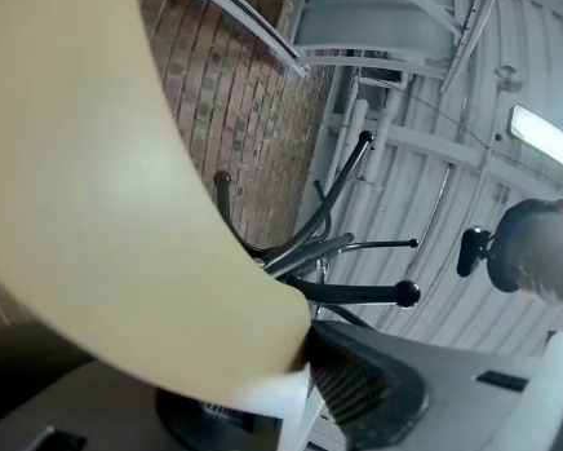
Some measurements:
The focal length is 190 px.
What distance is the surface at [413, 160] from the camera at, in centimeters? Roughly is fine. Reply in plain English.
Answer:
In this image, the depth of the surface at [413, 160] is roughly 128 centimeters.
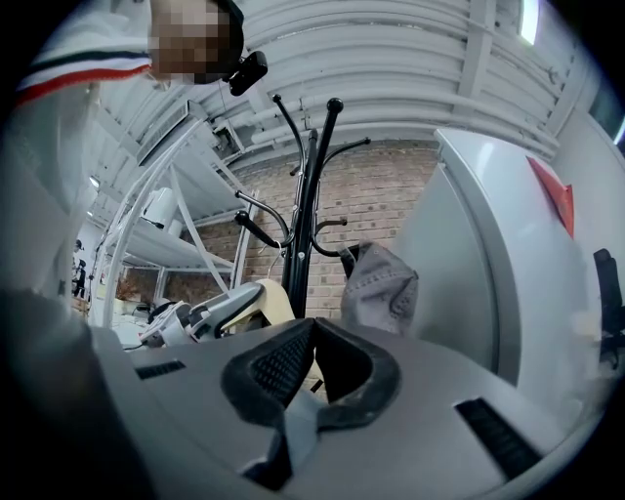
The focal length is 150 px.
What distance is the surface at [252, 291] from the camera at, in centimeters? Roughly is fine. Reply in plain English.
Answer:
In this image, the depth of the surface at [252, 291] is roughly 20 centimeters.
